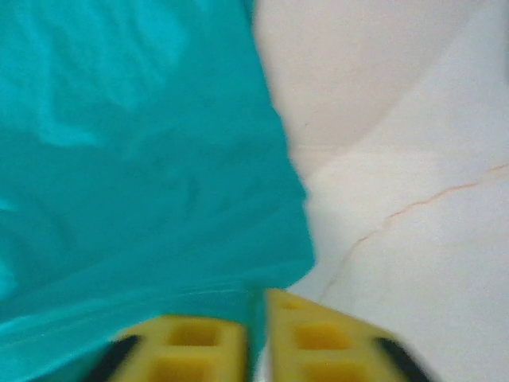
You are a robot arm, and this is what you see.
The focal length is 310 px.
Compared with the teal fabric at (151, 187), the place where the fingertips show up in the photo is lower.
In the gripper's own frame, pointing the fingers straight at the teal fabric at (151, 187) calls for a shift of 8 cm left and 4 cm down.
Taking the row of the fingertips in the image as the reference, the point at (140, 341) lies below it.
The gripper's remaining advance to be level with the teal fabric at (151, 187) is 16 cm.
